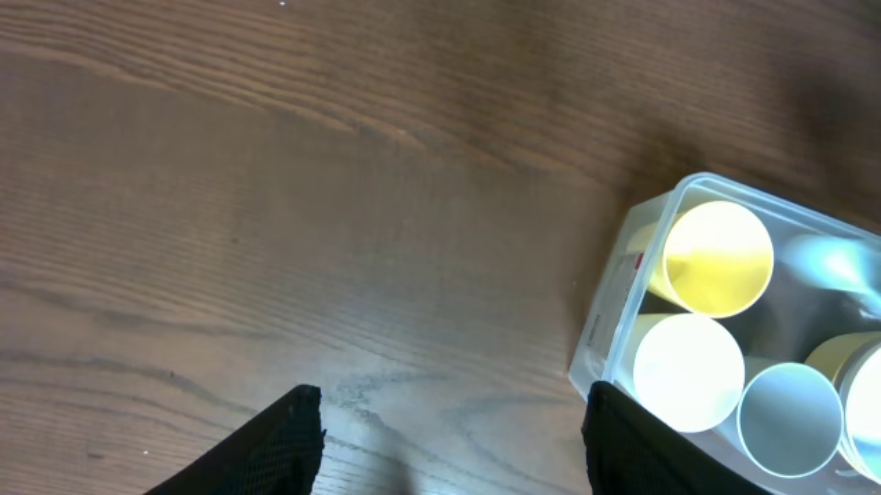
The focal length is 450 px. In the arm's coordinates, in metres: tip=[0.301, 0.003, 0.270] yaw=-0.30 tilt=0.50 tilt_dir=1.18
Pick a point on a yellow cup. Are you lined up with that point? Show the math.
Yellow cup: at (710, 275)
Going straight down, the gripper lands at: (424, 301)
Gap right in the image ≈ 0.207 m
Gap up in the image ≈ 0.025 m
Image right, in the arm's axes = (cos(yaw), sin(yaw)) = (cos(-0.30), sin(-0.30)) = (0.955, -0.296)
Image up, in the arm's axes = (-sin(yaw), cos(yaw)) = (0.296, 0.955)
Move = gap right · image right + gap up · image up = 0.207 · (0.955, -0.296) + 0.025 · (0.296, 0.955) = (0.205, -0.037) m
New position = tip + move = (0.301, 0.003) + (0.205, -0.037) = (0.506, -0.034) m
Length of the move = √(0.205² + (-0.037)²) = 0.208 m
Lined up (within 0.02 m)? 0.208 ≥ 0.02, so no
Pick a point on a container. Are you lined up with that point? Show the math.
Container: at (803, 314)
Going straight down, the gripper lands at: (424, 301)
Gap right in the image ≈ 0.330 m
Gap up in the image ≈ -0.008 m
Image right, in the arm's axes = (cos(yaw), sin(yaw)) = (cos(-0.30), sin(-0.30)) = (0.955, -0.296)
Image up, in the arm's axes = (-sin(yaw), cos(yaw)) = (0.296, 0.955)
Move = gap right · image right + gap up · image up = 0.330 · (0.955, -0.296) + (-0.008) · (0.296, 0.955) = (0.313, -0.105) m
New position = tip + move = (0.301, 0.003) + (0.313, -0.105) = (0.614, -0.102) m
Length of the move = √(0.313² + (-0.105)²) = 0.330 m
Lined up (within 0.02 m)? 0.330 ≥ 0.02, so no
